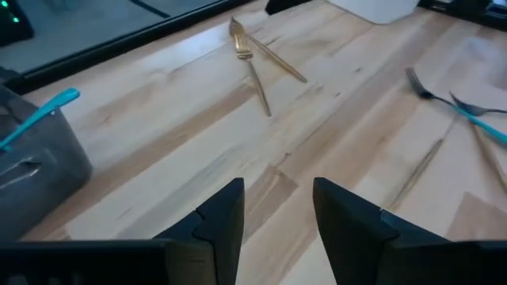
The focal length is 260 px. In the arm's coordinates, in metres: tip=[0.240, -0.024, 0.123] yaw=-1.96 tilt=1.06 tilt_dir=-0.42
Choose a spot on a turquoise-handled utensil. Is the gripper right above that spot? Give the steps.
Turquoise-handled utensil: pixel (40, 114)
Spot straight below the gripper: (260, 275)
Gap right in the image: about -0.189 m
Gap up in the image: about 0.101 m
Image right, in the arm's axes = (cos(yaw), sin(yaw)) = (cos(-1.96), sin(-1.96)) = (-0.379, -0.925)
Image up, in the arm's axes = (-sin(yaw), cos(yaw)) = (0.925, -0.379)
Move = gap right * image right + gap up * image up = -0.189 * (-0.379, -0.925) + 0.101 * (0.925, -0.379) = (0.165, 0.137) m
Target = tip + move = (0.240, -0.024) + (0.165, 0.137) = (0.405, 0.113) m
Distance to move = sqrt(0.165^2 + 0.137^2) = 0.214 m
Lined up (within 0.02 m)? 0.214 >= 0.02, so no
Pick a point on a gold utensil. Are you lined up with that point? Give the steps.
Gold utensil: pixel (243, 52)
Spot straight below the gripper: (260, 275)
Gap right in the image: about -0.026 m
Gap up in the image: about 0.344 m
Image right, in the arm's axes = (cos(yaw), sin(yaw)) = (cos(-1.96), sin(-1.96)) = (-0.379, -0.925)
Image up, in the arm's axes = (-sin(yaw), cos(yaw)) = (0.925, -0.379)
Move = gap right * image right + gap up * image up = -0.026 * (-0.379, -0.925) + 0.344 * (0.925, -0.379) = (0.328, -0.106) m
Target = tip + move = (0.240, -0.024) + (0.328, -0.106) = (0.568, -0.130) m
Distance to move = sqrt(0.328^2 + (-0.106)^2) = 0.345 m
Lined up (within 0.02 m)? 0.345 >= 0.02, so no
